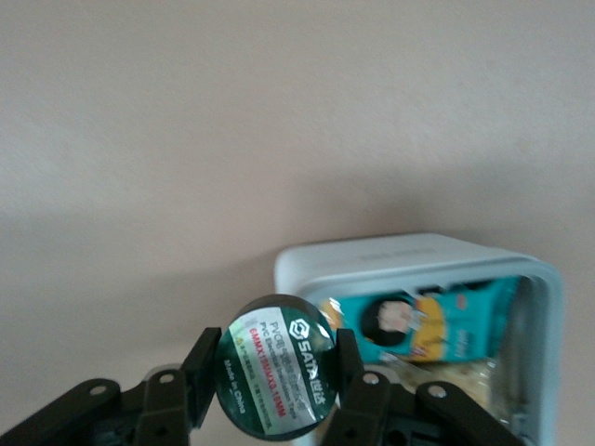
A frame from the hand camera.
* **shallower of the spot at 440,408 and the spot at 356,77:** the spot at 440,408
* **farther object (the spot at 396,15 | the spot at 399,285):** the spot at 396,15
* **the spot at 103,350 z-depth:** 277 mm
